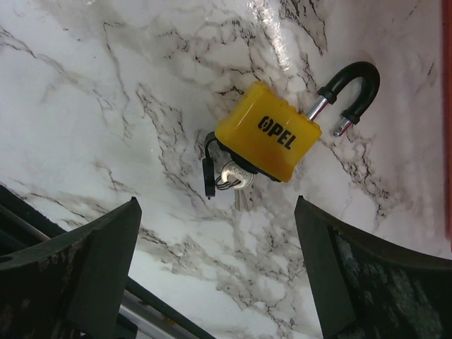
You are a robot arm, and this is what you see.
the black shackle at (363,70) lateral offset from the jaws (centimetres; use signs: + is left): -7.8
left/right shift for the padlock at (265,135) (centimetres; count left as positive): -2.5
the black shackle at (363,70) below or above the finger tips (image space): above
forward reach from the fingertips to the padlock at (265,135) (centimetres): 2.2
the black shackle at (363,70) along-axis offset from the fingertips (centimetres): 5.2
